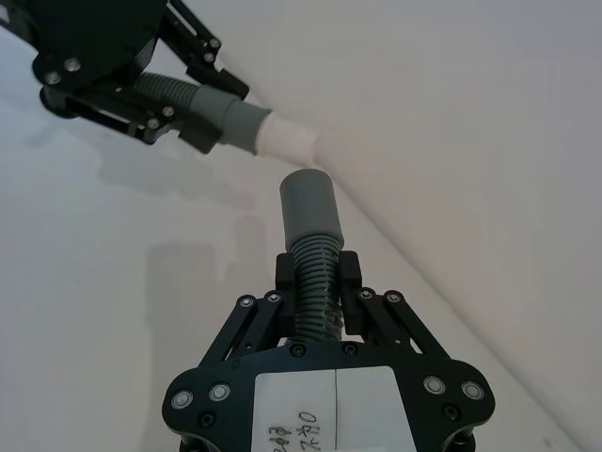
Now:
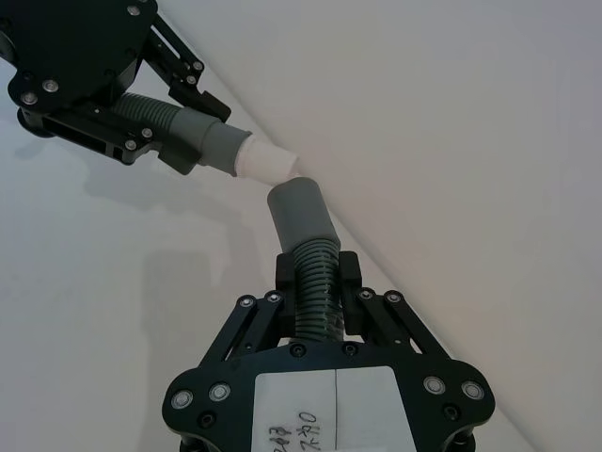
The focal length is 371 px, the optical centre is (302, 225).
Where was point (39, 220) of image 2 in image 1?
[55, 205]
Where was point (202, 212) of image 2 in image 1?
[216, 196]
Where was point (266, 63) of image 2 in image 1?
[274, 47]
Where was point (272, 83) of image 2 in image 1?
[280, 67]
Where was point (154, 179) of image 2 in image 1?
[167, 163]
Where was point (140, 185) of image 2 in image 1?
[154, 169]
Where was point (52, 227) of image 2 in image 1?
[68, 211]
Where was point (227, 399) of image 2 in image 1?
on the gripper
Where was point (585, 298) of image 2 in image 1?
out of view
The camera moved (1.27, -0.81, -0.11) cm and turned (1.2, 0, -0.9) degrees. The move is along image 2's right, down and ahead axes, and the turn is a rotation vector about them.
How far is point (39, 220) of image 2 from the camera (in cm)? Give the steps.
Same point in image 1: (55, 205)
Lens distortion: small
Without the rotation = (55, 205) rotated by (-1.2, 0, 0.9) degrees = (56, 209)
Parallax in x = 56 − 39 = 17 px
Pixels from centre = 56 − 302 = -246 px
Depth = (focal length × move right − pixels from centre × move ahead) ÷ parallax = (371 × 1.27 − (-246) × (-0.11)) ÷ 17 = (471.17 − 27.06) ÷ 17 = 444.11 ÷ 17 = 26.1 cm
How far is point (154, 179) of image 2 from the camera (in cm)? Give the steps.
Same point in image 1: (167, 163)
Lens distortion: small
Without the rotation = (167, 163) rotated by (-1.2, 0, 0.9) degrees = (168, 169)
Parallax in x = 168 − 154 = 14 px
Pixels from centre = 168 − 302 = -134 px
Depth = (focal length × move right − pixels from centre × move ahead) ÷ parallax = (371 × 1.27 − (-134) × (-0.11)) ÷ 14 = (471.17 − 14.74) ÷ 14 = 456.43 ÷ 14 = 32.6 cm
